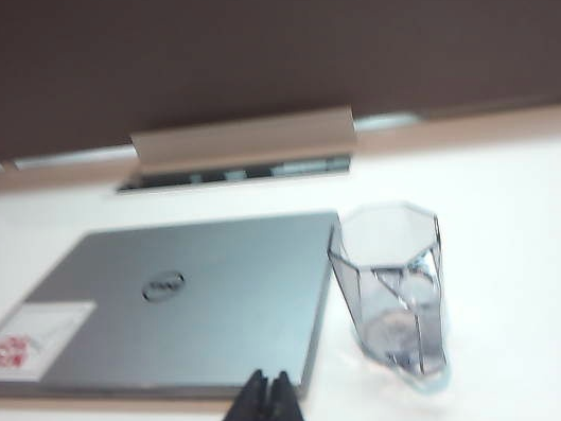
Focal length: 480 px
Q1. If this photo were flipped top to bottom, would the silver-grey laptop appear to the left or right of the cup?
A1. Left.

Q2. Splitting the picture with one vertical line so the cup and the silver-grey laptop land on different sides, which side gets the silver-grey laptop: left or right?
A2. Left.

